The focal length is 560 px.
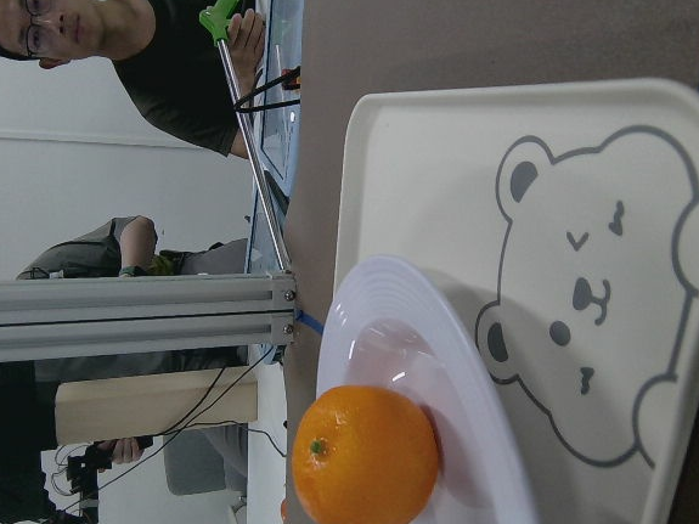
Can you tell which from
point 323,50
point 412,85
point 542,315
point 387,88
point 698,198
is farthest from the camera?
point 323,50

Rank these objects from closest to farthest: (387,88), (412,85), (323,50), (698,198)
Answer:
1. (698,198)
2. (412,85)
3. (387,88)
4. (323,50)

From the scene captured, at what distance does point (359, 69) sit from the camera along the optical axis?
38.6 cm

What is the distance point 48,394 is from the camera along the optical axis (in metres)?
1.029

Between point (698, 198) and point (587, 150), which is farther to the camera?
point (587, 150)

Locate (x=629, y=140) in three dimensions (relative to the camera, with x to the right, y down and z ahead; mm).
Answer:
(89, -39, 180)

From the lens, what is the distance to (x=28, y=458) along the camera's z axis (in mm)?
1057

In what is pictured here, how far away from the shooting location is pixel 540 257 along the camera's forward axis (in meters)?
0.220

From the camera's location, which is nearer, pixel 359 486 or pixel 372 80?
pixel 359 486

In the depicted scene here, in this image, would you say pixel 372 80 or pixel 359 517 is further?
pixel 372 80

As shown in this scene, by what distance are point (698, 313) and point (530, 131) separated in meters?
0.098

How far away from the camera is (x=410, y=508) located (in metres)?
0.267

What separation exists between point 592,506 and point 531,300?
7.6 centimetres

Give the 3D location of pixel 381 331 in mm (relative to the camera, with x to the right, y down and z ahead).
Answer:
(18, 39, 317)

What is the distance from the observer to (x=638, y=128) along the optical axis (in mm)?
176

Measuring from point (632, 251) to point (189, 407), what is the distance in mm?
1058

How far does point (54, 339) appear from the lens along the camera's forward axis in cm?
45.2

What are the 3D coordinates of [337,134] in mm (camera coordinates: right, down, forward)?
(-9, -98, 428)

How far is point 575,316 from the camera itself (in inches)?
7.99

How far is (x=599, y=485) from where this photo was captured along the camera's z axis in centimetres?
19.3

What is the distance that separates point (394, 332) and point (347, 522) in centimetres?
9.8

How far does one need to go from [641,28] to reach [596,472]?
148 mm

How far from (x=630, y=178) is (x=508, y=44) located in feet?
0.299
